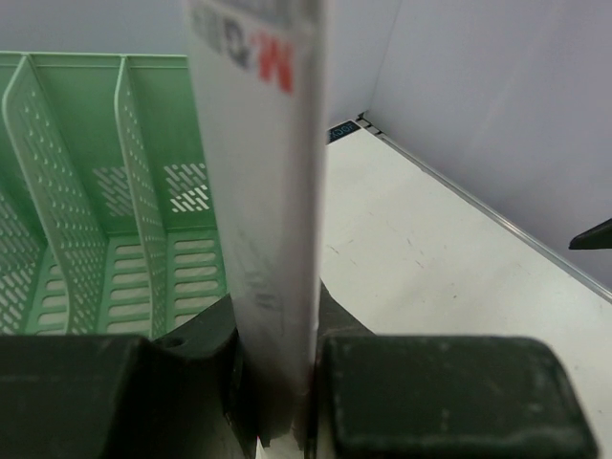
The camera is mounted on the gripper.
spatial distance point (351, 264) to point (32, 270) (cm): 42
which farther point (577, 196) vs point (186, 117): point (577, 196)
measured distance point (577, 196) to point (228, 430) (cm): 72
point (351, 264) rearward offset from point (20, 233) (cm): 12
